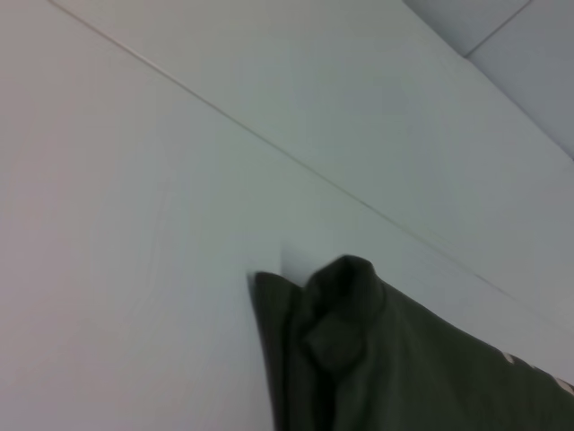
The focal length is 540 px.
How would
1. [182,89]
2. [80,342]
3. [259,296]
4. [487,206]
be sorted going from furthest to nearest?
[487,206] → [182,89] → [259,296] → [80,342]

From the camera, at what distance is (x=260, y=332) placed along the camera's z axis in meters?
0.26

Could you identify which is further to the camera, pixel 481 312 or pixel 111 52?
pixel 481 312

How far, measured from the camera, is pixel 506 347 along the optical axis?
1.440 ft

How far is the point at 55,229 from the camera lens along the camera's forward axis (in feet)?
0.72

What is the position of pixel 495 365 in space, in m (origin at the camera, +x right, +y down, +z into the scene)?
(0.151, 0.103, 0.388)

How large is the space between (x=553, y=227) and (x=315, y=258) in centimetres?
54.8

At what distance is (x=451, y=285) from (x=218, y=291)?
24.2 cm

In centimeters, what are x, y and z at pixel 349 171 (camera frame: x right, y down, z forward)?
(5.4, -3.7, 42.8)

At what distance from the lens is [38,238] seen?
21.2 centimetres

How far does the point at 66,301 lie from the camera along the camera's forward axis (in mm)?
206

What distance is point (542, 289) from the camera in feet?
1.90

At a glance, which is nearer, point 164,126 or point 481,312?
point 164,126

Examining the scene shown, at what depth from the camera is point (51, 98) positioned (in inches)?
10.15

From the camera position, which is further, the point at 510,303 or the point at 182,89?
the point at 510,303

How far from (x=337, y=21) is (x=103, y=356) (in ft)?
1.69

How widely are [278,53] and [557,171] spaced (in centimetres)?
71.1

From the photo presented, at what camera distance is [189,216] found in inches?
10.88

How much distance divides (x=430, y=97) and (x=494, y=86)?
1.265ft

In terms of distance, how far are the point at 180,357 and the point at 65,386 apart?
0.05 metres

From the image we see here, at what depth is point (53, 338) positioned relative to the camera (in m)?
0.20

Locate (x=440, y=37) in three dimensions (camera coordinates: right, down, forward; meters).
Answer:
(0.276, -0.315, 0.953)

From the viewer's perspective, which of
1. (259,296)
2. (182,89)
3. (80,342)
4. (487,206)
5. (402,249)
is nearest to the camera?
(80,342)
